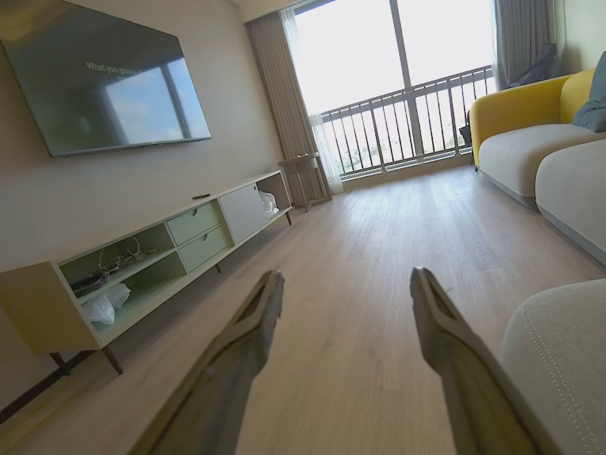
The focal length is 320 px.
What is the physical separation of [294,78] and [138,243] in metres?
2.438

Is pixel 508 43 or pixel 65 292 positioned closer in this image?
pixel 65 292

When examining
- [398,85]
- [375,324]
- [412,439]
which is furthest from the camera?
[398,85]

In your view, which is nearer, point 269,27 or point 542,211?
point 542,211

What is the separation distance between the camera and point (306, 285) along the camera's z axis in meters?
1.507

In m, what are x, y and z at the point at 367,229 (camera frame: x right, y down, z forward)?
(0.430, 0.013, 2.056)

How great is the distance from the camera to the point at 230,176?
2.627 m

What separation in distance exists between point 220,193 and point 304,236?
695 mm

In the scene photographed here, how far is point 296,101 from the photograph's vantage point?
131.90 inches

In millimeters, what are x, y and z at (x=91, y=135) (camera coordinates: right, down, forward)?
(-966, -423, 1565)

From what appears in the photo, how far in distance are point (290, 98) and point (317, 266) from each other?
229.6cm

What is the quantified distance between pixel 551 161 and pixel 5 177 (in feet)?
7.085

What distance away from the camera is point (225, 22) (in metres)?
2.984

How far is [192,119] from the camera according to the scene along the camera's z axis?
7.257 ft

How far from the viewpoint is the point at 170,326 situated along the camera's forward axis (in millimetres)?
1582

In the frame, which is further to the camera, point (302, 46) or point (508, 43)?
point (302, 46)

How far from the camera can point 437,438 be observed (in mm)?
625

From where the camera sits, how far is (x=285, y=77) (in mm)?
3313

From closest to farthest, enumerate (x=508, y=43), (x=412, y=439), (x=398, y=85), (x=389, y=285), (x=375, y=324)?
1. (x=412, y=439)
2. (x=375, y=324)
3. (x=389, y=285)
4. (x=508, y=43)
5. (x=398, y=85)

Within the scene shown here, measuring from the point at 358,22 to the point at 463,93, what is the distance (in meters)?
1.281

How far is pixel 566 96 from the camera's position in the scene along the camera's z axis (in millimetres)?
1889

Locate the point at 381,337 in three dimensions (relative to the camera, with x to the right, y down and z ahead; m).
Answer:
(0.252, 0.351, 0.987)

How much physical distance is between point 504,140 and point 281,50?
237.5cm
